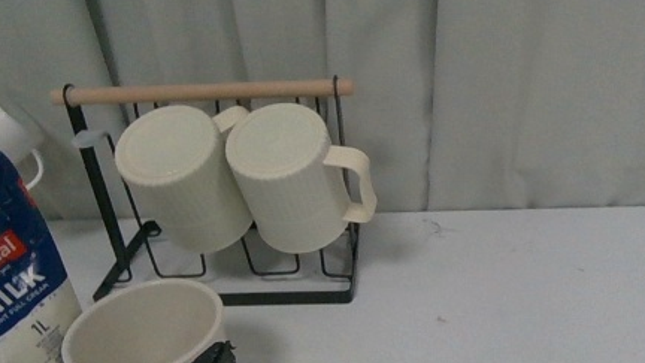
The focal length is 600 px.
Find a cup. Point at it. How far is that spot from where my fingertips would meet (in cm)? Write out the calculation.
Where the fingertips would meet: at (451, 345), depth ≈ 10.0 cm
Cup: at (287, 163), depth ≈ 41.7 cm
Ahead = object depth − fingertip depth = 41.7 − 10.0 = 31.7 cm
Right of the fingertips ≈ -9.0 cm
Down from the fingertips ≈ -5.6 cm
Straight-line distance = √(ahead² + right² + down²) = √(31.7² + (-9.0)² + (-5.6)²) = 33.4 cm
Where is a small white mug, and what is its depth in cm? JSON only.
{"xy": [141, 335], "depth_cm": 41.4}
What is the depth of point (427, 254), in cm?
57.3
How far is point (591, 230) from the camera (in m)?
0.600
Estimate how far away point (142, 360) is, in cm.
41.6
